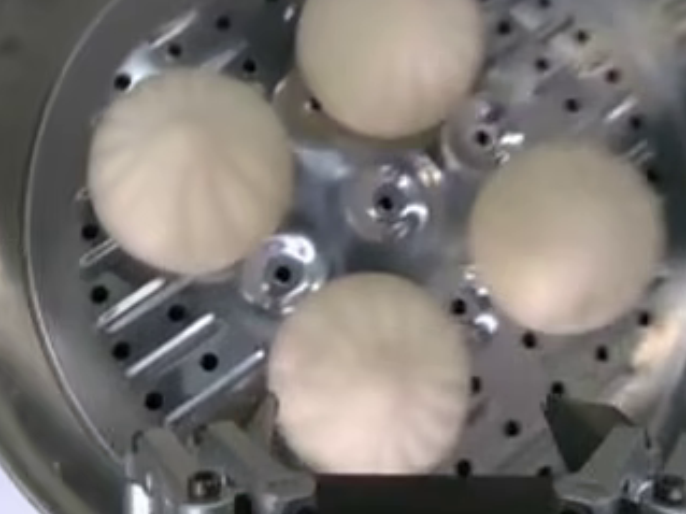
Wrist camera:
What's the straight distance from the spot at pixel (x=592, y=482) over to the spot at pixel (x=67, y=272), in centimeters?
Roughly 21.0 cm.
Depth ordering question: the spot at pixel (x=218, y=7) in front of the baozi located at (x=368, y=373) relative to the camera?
no
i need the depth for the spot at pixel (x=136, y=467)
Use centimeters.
17.1 cm, roughly.
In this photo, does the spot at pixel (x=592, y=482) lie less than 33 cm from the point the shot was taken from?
yes
